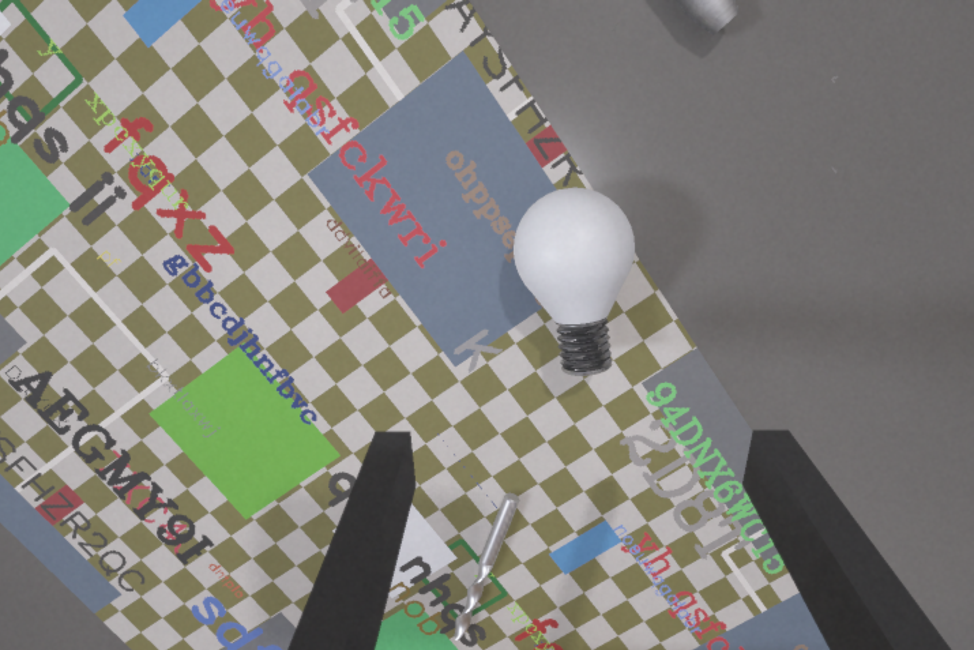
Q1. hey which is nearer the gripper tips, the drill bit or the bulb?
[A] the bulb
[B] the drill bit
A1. [A] the bulb

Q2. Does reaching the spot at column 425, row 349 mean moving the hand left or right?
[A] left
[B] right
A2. [A] left

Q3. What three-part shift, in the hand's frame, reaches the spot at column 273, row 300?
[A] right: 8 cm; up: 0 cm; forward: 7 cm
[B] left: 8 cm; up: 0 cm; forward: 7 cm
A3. [B] left: 8 cm; up: 0 cm; forward: 7 cm

